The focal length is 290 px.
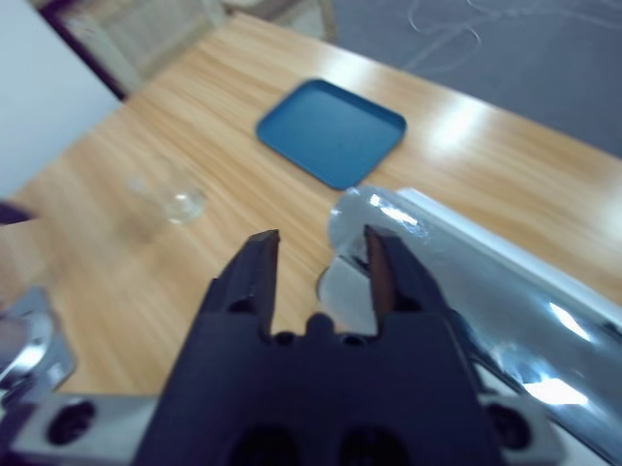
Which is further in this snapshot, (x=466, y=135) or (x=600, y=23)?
(x=600, y=23)

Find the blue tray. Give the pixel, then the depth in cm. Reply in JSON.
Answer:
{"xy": [329, 132], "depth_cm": 48.9}

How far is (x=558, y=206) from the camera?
0.365 meters

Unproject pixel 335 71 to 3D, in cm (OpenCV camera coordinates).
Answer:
(3.2, -33.7, 55.2)

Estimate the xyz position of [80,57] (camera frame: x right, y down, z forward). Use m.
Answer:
(-0.570, -0.452, 0.665)

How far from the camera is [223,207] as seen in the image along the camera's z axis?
0.473 m

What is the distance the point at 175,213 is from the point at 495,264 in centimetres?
47.9

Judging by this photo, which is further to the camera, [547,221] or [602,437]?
[547,221]

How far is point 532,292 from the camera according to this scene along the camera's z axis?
0.130 meters

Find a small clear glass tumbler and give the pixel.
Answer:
(172, 198)

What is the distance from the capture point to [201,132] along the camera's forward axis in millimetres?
558

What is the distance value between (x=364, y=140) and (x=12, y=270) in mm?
672

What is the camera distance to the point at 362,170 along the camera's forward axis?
44.4 cm

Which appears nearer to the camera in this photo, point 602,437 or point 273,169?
point 602,437

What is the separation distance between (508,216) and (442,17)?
77.94 inches

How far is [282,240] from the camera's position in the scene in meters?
0.426

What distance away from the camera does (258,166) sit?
494 millimetres

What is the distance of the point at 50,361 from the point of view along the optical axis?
40.6cm

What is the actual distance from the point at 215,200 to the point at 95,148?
0.353 m
